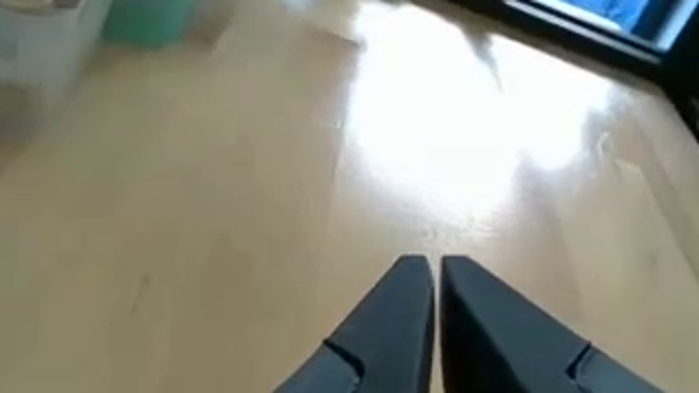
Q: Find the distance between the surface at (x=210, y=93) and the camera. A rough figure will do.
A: 41 centimeters
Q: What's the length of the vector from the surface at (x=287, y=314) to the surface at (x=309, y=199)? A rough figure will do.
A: 8 centimeters
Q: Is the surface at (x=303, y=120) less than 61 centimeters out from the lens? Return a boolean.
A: true
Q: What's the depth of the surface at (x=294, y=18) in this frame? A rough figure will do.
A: 53 centimeters
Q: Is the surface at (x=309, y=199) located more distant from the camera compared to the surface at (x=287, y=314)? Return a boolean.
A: true
